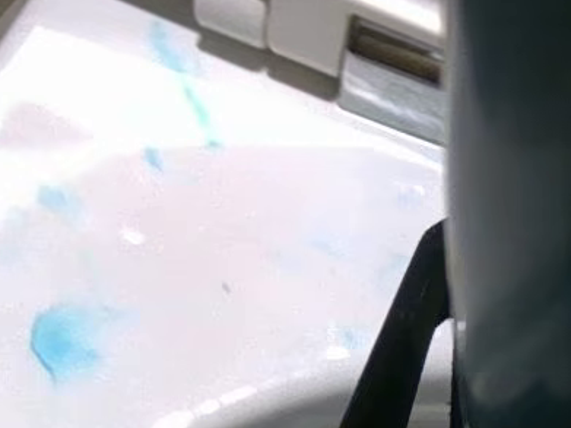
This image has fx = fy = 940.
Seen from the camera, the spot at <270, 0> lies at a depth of two hundred thirty-seven millimetres.
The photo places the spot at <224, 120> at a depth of two hundred fifty-one millimetres.
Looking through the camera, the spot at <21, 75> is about two hundred sixty-two millimetres away.
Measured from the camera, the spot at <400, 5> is two hundred twenty millimetres away.
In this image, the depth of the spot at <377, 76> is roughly two hundred forty millimetres.
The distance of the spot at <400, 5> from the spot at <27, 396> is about one hundred twenty-three millimetres.
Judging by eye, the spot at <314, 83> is two hundred fifty-three millimetres from the camera.
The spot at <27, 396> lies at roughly two hundred twenty-one millimetres from the camera.
